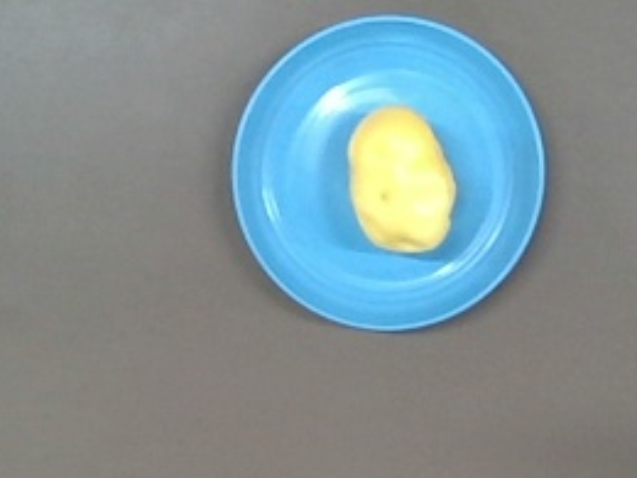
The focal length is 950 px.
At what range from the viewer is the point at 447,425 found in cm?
63.4

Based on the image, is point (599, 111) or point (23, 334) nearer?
point (599, 111)

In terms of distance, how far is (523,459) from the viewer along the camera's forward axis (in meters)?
0.632

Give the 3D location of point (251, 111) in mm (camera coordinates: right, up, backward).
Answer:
(-42, 80, -609)

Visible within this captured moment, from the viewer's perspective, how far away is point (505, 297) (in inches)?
24.60

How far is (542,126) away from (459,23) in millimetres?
85

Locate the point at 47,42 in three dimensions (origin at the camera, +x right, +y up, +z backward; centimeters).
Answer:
(-17.7, 12.8, -63.7)

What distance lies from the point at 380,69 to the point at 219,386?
236 millimetres

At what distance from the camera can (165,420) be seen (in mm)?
649

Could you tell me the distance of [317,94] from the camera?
61.6cm

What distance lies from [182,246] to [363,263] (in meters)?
0.122

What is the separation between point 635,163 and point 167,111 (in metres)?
0.306

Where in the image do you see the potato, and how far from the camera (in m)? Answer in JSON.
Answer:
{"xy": [403, 175], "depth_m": 0.571}

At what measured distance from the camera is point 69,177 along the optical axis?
0.642 m

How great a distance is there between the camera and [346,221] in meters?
0.623

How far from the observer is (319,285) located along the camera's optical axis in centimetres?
62.0
